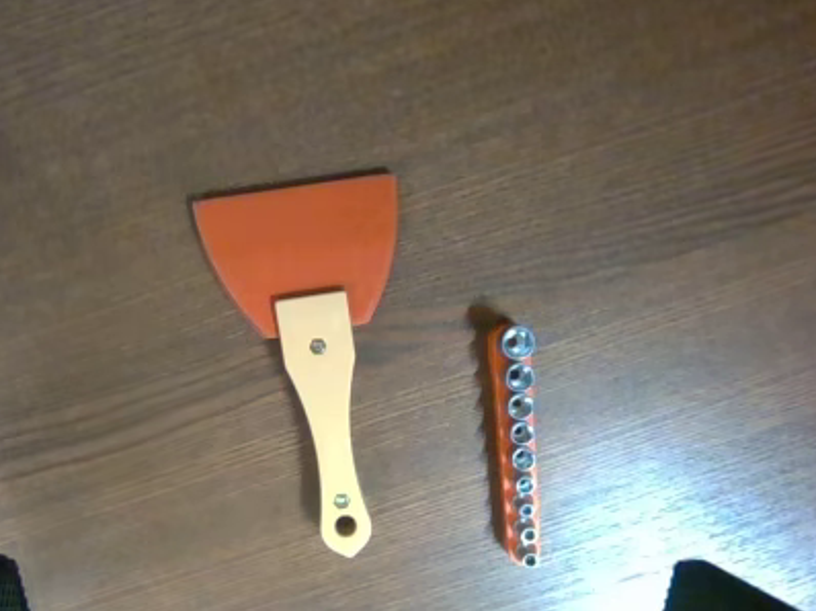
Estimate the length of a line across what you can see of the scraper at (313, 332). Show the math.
Real span ≈ 18.1 cm
Endpoints: (293, 186), (345, 553)
Span in pixels = √((345 - 293)² + (553 - 186)²) = 371 px
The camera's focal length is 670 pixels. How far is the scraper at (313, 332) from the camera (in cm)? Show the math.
Distance = focal length · real span / span in pixels = 670 · 18.1 / 371 = 32.7 cm
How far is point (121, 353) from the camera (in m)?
0.331
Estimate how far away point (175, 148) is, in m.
0.324
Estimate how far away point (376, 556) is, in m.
0.343
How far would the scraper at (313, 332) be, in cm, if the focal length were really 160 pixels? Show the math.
Distance = focal length · real span / span in pixels = 160 · 18.1 / 371 = 7.8 cm
